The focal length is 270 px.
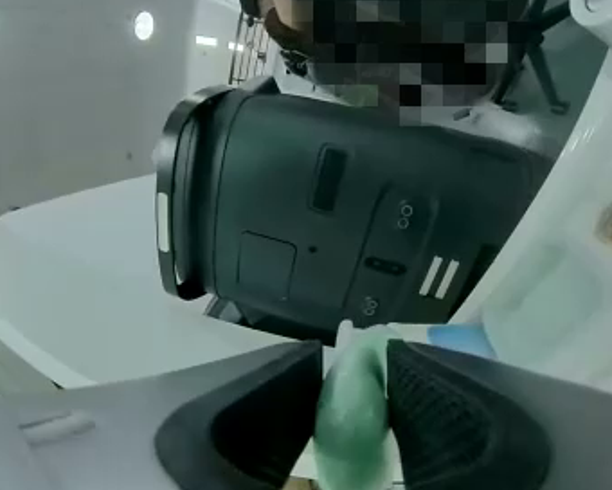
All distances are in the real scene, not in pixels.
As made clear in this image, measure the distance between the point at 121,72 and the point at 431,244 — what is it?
5.496 meters

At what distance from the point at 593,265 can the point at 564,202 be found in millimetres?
59

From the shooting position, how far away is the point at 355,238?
0.527 metres

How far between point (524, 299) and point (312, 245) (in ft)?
1.306

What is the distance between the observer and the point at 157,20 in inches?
146.61

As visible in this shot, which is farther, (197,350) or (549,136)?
(549,136)

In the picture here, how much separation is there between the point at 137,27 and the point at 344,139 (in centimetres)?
550.0

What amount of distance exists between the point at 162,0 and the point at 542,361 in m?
6.227

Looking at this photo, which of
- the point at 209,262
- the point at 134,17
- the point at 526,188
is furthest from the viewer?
the point at 134,17

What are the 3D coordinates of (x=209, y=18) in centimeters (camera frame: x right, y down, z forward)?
(-214.0, -442.3, 435.7)

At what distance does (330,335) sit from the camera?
67.8 cm

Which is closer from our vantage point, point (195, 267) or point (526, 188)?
point (526, 188)

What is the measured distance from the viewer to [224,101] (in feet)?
1.632

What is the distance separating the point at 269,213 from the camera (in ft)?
1.762

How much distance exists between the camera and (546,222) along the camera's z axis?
0.604ft

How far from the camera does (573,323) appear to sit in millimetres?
157

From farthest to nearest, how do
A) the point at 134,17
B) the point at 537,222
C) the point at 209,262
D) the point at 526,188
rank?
the point at 134,17
the point at 209,262
the point at 526,188
the point at 537,222

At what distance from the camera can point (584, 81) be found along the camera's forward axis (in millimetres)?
478

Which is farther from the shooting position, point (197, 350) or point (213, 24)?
point (213, 24)

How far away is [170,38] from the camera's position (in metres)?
4.134

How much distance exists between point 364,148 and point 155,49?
5674 millimetres

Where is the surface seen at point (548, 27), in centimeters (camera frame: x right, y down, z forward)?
(81.0, -73.5, 52.3)

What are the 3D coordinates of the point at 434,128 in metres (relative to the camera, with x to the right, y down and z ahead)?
(0.256, -0.233, 0.475)
